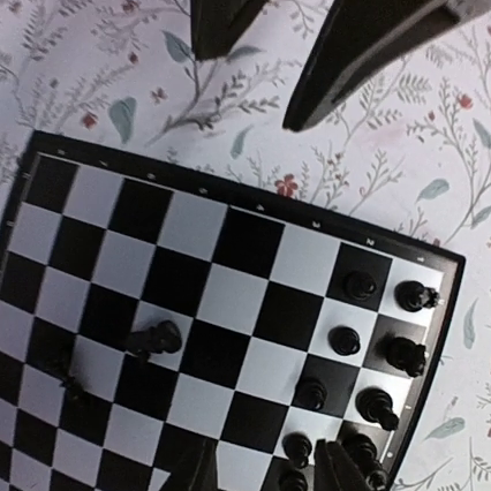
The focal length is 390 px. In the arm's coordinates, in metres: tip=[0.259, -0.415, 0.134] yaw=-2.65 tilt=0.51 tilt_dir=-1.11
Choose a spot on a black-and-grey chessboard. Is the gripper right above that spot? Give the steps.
Black-and-grey chessboard: pixel (118, 243)
Spot straight below the gripper: (263, 368)
Gap right in the image ≈ -0.081 m
Gap up in the image ≈ 0.068 m
Image right, in the arm's axes = (cos(yaw), sin(yaw)) = (cos(-2.65), sin(-2.65)) = (-0.882, -0.472)
Image up, in the arm's axes = (-sin(yaw), cos(yaw)) = (0.472, -0.882)
Move = gap right · image right + gap up · image up = -0.081 · (-0.882, -0.472) + 0.068 · (0.472, -0.882) = (0.104, -0.022) m
Goal = tip + move = (0.259, -0.415) + (0.104, -0.022) = (0.363, -0.437) m
Distance to move = √(0.104² + (-0.022)²) = 0.106 m
Lined up (within 0.02 m)? 0.106 ≥ 0.02, so no
